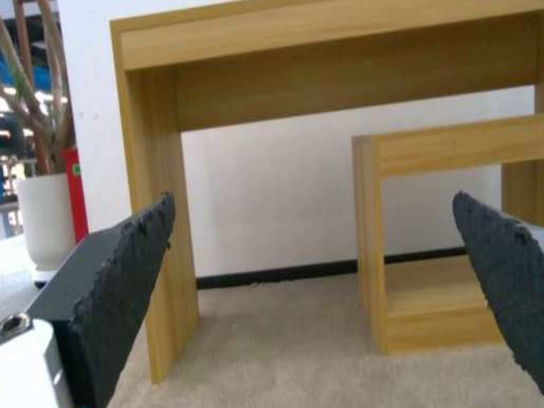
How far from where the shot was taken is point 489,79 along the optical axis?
109.8cm

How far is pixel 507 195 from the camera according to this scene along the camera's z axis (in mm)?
1161

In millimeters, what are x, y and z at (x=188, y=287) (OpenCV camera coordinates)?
(-292, 219, 1208)

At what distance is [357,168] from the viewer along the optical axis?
3.676 feet

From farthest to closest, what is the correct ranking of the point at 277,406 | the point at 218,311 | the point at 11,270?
the point at 11,270 > the point at 218,311 > the point at 277,406

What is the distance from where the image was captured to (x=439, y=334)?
0.890 meters

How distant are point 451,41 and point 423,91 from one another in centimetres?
14.0

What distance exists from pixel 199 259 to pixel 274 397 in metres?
0.796

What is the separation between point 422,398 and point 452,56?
80.5 cm

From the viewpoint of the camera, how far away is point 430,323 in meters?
0.891

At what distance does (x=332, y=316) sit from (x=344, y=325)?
0.073m

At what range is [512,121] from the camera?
2.732 feet

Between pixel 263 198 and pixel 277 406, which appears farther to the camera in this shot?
pixel 263 198

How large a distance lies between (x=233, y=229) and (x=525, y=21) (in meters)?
1.203

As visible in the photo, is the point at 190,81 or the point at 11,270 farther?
the point at 11,270

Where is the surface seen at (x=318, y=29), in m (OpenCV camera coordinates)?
(0.117, -0.324, 0.841)

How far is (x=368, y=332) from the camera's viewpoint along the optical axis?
1.028 m

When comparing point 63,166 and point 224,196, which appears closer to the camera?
point 224,196

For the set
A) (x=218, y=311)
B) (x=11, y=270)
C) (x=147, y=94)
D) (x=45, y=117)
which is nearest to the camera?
(x=147, y=94)

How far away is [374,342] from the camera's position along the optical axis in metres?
0.970

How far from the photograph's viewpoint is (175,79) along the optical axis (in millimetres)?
1187

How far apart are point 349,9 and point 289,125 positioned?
64.9 cm

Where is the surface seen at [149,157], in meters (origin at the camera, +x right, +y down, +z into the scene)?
(-0.346, -0.099, 0.983)
